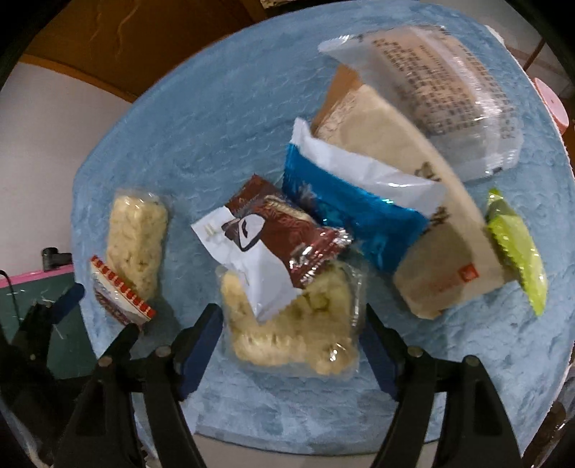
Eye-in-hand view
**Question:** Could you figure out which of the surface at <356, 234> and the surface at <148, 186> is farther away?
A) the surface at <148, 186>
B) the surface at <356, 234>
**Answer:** A

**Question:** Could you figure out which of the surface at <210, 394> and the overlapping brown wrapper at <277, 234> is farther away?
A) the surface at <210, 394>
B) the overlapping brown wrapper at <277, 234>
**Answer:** A

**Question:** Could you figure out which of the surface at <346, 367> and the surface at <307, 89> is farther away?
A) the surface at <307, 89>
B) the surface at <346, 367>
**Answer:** A

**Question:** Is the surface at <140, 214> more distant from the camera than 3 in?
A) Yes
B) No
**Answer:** A

